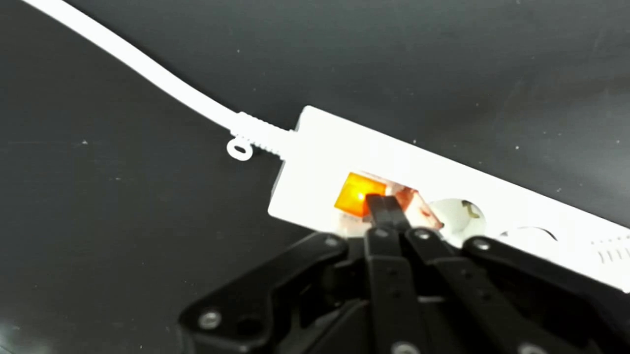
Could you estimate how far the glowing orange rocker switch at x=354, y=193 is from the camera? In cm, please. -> 16.7 cm
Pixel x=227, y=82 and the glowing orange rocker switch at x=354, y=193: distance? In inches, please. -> 3.4 in
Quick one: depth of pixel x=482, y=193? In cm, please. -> 17.7 cm
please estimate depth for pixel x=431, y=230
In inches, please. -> 5.2 in
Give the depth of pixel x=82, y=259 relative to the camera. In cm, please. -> 24.2 cm
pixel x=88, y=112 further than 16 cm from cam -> Yep
